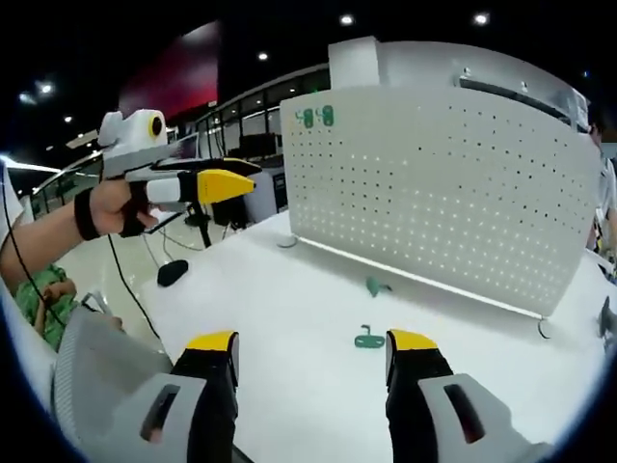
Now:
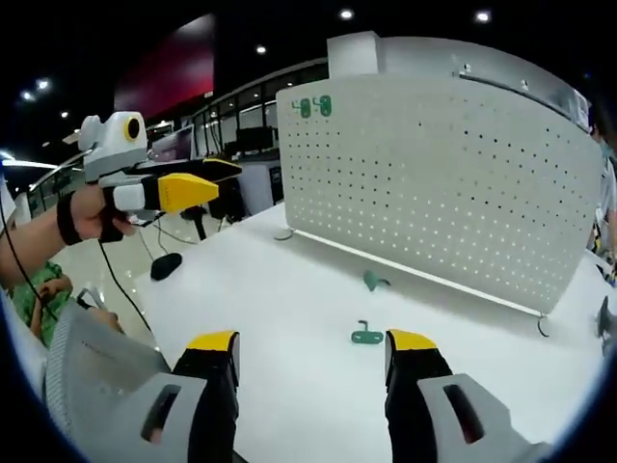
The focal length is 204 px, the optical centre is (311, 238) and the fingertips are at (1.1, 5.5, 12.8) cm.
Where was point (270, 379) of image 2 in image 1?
[273, 381]
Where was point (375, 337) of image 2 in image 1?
[377, 342]
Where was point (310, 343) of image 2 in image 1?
[314, 348]
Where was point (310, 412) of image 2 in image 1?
[313, 414]
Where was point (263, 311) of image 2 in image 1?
[267, 315]
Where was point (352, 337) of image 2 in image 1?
[355, 341]
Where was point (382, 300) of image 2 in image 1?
[384, 305]
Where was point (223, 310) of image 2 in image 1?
[229, 315]
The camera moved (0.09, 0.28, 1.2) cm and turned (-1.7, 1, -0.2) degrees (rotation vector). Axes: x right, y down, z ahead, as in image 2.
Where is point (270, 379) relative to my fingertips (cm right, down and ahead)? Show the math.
Match in image 1: (273, 381)
Lens distortion: too large to triangulate
Depth ≈ 21.0 cm
Right of the camera ≈ -5.3 cm
Down from the camera ≈ 17.9 cm
From the fingertips = (right, down, depth) - fingertips = (-5.3, 17.9, 21.0) - (1.1, 5.5, 12.8) = (-6.4, 12.4, 8.2) cm
Between the fingers? no
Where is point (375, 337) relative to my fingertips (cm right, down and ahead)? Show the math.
Match in image 1: (377, 342)
Lens distortion: too large to triangulate
Depth ≈ 24.6 cm
Right of the camera ≈ 8.7 cm
Down from the camera ≈ 13.6 cm
From the fingertips = (right, down, depth) - fingertips = (8.7, 13.6, 24.6) - (1.1, 5.5, 12.8) = (7.6, 8.1, 11.8) cm
Between the fingers? no
